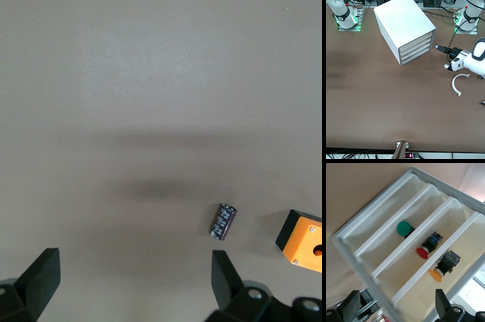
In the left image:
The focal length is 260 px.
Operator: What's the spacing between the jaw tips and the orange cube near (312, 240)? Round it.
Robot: Roughly 39 centimeters
